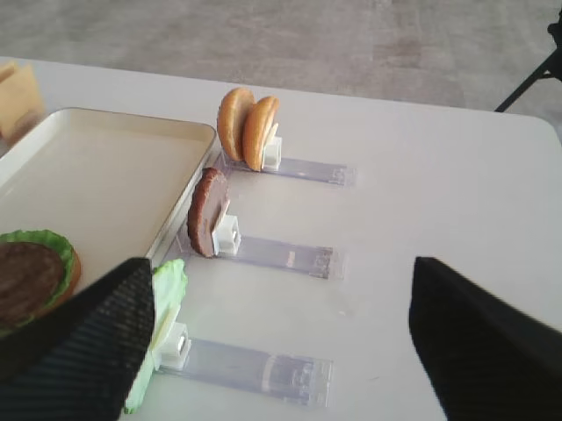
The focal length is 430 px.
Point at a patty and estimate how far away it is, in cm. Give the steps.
Pixel: (208, 213)
Edge pixels: (197, 251), (218, 169)
Size in pixels = sqrt((218 - 197)^2 + (251 - 169)^2) = 85 px
Real size ≈ 8.3 cm
Depth = focal length * real size / size in pixels = 430 * 8.3 / 85 = 42.0 cm
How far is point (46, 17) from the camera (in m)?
3.154
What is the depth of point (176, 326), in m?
0.349
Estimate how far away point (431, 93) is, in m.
2.378
